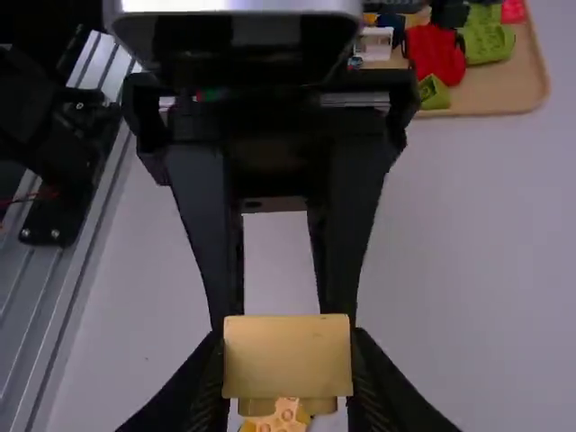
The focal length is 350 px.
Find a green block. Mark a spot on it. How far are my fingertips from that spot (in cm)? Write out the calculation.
Where the fingertips would meet: pixel (291, 349), depth: about 9.5 cm
Green block: pixel (435, 94), depth: about 40.2 cm
Ahead = object depth - fingertip depth = 40.2 - 9.5 = 30.7 cm
Right of the fingertips: about 16.7 cm
Down from the fingertips: about -17.9 cm
Total distance = sqrt(ahead^2 + right^2 + down^2) = sqrt(30.7^2 + 16.7^2 + (-17.9)^2) = 39.3 cm
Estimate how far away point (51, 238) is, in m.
0.390
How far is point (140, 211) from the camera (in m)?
0.440
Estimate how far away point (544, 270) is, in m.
0.328
